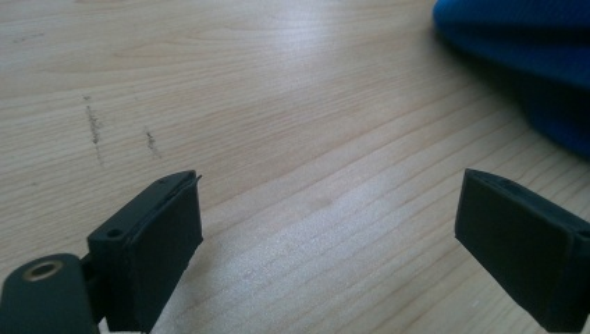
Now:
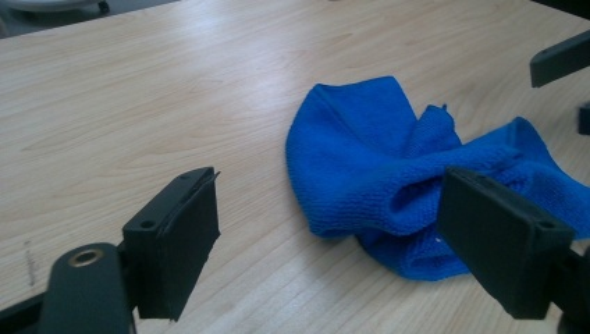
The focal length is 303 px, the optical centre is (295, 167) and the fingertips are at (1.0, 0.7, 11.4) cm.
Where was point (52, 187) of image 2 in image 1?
[112, 44]
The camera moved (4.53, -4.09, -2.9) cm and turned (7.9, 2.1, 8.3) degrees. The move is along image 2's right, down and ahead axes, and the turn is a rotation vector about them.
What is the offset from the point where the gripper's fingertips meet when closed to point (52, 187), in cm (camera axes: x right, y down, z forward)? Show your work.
In image 1: (112, 44)
Lens distortion: small
Corrected for the turn = (112, 44) rotated by (-7.9, -2.1, -8.3) degrees = (91, 115)
Parallax in y = 115 − 187 = -72 px
Pixels from centre = 115 − 167 = -52 px
Depth = (focal length × move down − pixels from centre × move ahead) ÷ parallax = (303 × (-4.09) − (-52) × (-2.9)) ÷ (-72) = (-1239.27 − 150.8) ÷ (-72) = -1390.07 ÷ (-72) = 19.3 cm
Right of the camera ≈ -15.7 cm
Down from the camera ≈ 1.3 cm
From the fingertips = (right, down, depth) − fingertips = (-15.7, 1.3, 19.3) − (1.0, 0.7, 11.4) = (-16.7, 0.6, 7.9) cm
Would the fingertips close on that exact spot? no
